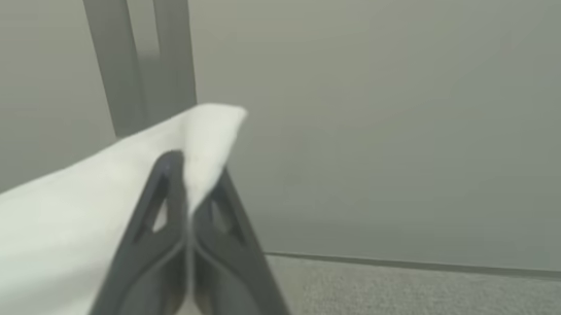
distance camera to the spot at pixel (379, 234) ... 57.0 centimeters
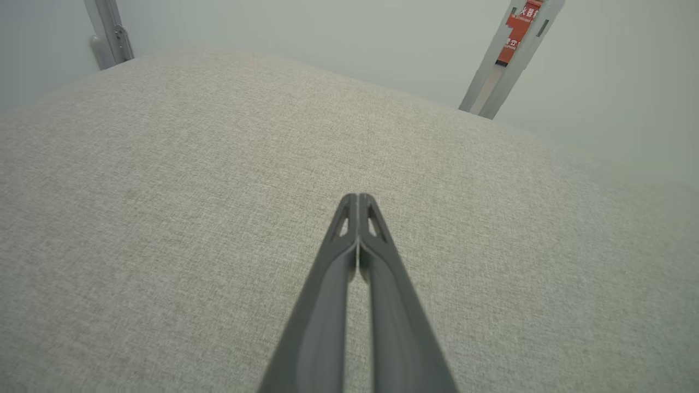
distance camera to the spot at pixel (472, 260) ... 19.2 centimeters
